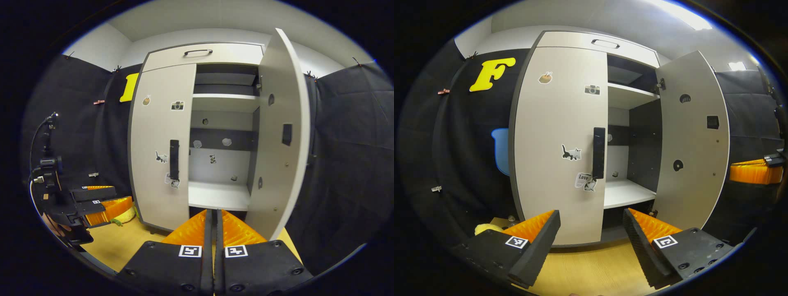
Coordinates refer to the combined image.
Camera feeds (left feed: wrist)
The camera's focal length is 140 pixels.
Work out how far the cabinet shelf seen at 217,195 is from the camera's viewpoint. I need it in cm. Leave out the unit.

53.9

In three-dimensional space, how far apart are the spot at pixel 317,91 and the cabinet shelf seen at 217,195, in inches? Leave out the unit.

44.1

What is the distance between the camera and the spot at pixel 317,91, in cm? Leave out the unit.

59.9

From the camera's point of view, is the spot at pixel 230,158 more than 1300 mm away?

nope

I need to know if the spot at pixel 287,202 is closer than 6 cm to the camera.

nope

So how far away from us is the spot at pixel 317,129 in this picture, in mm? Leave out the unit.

641

